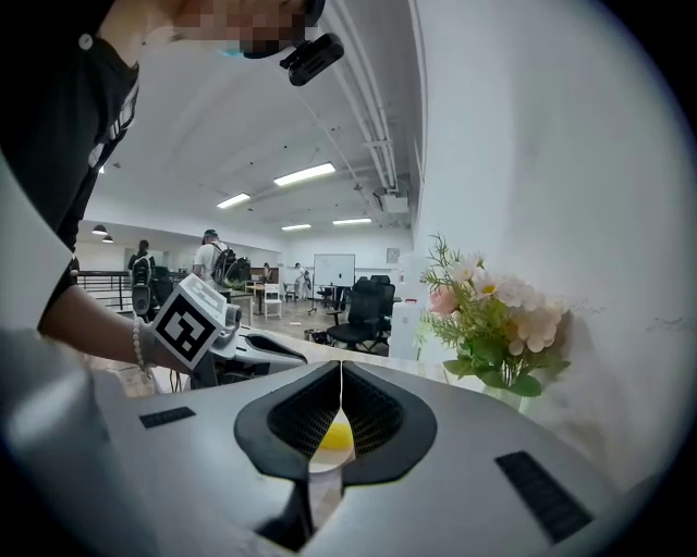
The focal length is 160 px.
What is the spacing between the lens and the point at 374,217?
4983 mm

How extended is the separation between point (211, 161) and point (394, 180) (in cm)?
403.2

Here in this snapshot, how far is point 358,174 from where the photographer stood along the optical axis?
331.8 centimetres

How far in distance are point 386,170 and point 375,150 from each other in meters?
0.89

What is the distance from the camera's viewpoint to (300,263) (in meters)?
5.16

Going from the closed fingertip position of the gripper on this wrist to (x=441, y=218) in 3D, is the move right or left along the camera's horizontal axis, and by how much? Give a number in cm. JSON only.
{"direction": "right", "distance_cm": 54.7}

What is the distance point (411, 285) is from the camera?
4.985 ft

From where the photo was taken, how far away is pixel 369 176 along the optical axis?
10.910ft

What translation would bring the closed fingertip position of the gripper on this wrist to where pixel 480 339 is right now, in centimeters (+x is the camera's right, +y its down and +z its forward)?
(13.8, 0.6, 2.0)

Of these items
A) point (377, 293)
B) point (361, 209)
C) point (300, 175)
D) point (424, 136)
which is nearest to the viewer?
point (424, 136)

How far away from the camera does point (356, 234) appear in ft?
16.86

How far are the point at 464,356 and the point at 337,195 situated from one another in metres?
4.72

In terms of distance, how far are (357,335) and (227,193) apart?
5384mm

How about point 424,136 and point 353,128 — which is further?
point 353,128

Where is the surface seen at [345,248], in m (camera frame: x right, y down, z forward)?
(0.005, -0.959, 5.149)

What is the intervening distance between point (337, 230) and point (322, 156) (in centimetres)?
246.0

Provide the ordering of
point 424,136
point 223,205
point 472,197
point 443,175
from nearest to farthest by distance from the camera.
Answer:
1. point 472,197
2. point 443,175
3. point 424,136
4. point 223,205

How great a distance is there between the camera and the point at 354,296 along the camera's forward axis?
2.29 meters

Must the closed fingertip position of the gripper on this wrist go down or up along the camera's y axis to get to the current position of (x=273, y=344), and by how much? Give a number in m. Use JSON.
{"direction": "down", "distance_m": 0.052}

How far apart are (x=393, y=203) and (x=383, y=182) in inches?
40.05

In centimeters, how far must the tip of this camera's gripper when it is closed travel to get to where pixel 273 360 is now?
11.9

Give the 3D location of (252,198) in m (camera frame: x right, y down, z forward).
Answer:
(-2.752, -2.366, 4.166)

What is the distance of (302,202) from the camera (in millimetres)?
4614

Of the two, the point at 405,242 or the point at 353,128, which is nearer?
the point at 353,128

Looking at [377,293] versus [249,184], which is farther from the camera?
[249,184]

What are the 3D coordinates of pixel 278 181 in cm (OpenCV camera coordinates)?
(-125.0, -181.5, 265.6)

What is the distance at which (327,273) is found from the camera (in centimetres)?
446.9
